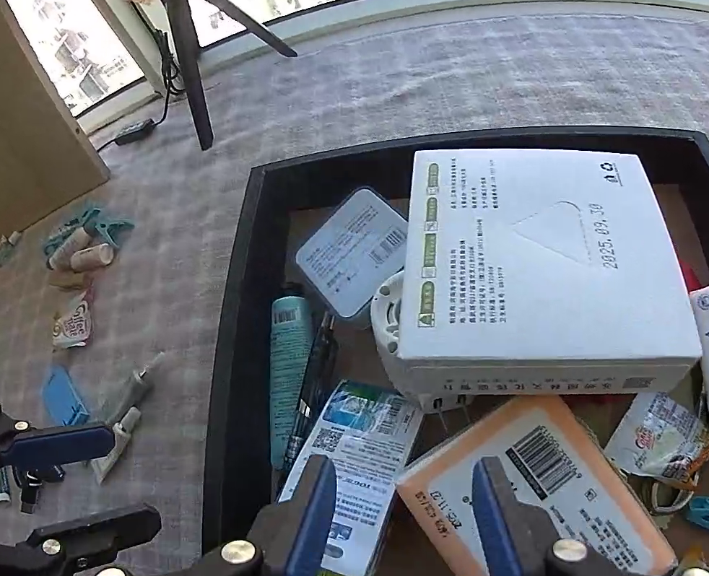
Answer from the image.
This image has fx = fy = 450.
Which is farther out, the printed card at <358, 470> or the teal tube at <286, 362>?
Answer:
teal tube
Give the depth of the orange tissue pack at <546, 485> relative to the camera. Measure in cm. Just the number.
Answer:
16.0
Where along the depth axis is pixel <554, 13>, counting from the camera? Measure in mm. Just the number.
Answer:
411
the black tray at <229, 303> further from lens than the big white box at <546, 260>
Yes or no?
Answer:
yes
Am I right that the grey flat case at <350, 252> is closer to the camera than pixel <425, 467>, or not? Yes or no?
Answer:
no
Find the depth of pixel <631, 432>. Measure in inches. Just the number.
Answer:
6.8
